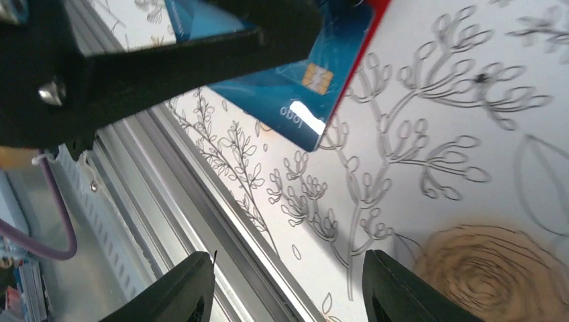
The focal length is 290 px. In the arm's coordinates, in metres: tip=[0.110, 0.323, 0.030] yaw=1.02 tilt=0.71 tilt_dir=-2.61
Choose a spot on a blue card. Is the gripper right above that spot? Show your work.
Blue card: pixel (289, 94)
Where the gripper would land: (329, 242)
Error right in the image ~ -0.016 m
Error up in the image ~ 0.058 m
Image right, in the arm's axes = (cos(yaw), sin(yaw)) = (cos(1.02), sin(1.02)) = (0.523, 0.852)
Image up, in the arm's axes = (-sin(yaw), cos(yaw)) = (-0.852, 0.523)
Move = error right * image right + error up * image up = -0.016 * (0.523, 0.852) + 0.058 * (-0.852, 0.523) = (-0.058, 0.017) m
Goal = tip + move = (0.110, 0.323) + (-0.058, 0.017) = (0.052, 0.340) m
Distance to move = sqrt((-0.058)**2 + 0.017**2) = 0.060 m
Lined up (within 0.02 m)? 0.060 >= 0.02, so no
